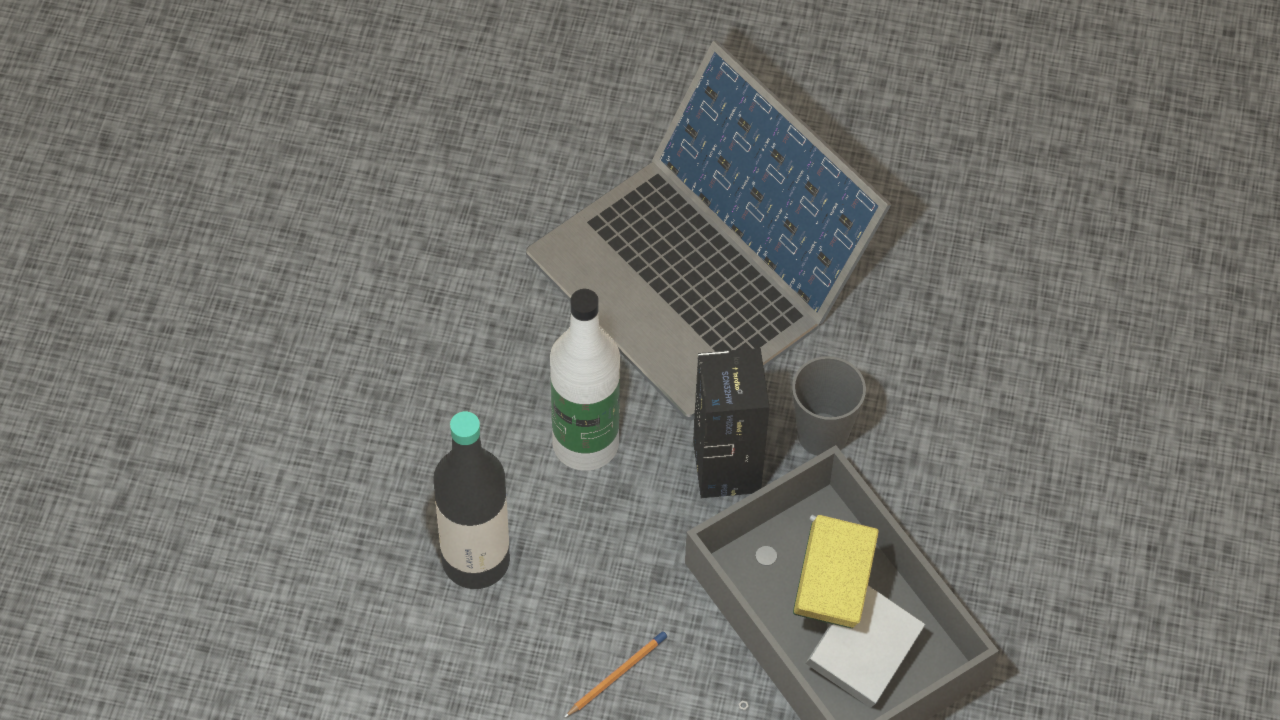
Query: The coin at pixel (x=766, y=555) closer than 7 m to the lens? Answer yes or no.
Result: Yes.
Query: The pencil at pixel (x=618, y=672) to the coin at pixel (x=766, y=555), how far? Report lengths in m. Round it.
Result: 0.2
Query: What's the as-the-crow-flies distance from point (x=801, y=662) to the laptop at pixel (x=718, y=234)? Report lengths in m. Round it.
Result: 0.6
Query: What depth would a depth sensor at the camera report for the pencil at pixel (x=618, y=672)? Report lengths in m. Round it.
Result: 3.1
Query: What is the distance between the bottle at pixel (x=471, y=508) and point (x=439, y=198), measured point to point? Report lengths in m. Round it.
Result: 0.6
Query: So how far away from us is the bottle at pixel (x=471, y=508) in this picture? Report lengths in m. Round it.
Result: 3.0
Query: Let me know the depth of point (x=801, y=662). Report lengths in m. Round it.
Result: 3.1
